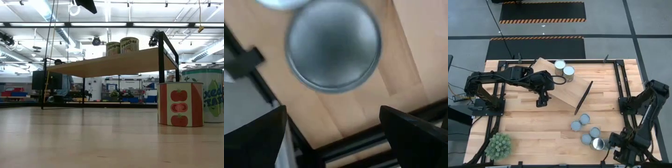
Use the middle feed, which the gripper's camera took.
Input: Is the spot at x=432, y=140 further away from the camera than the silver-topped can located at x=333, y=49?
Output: No
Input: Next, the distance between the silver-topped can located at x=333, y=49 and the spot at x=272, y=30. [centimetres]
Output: 12.5 cm
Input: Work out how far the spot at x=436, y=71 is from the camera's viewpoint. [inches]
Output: 8.3 in
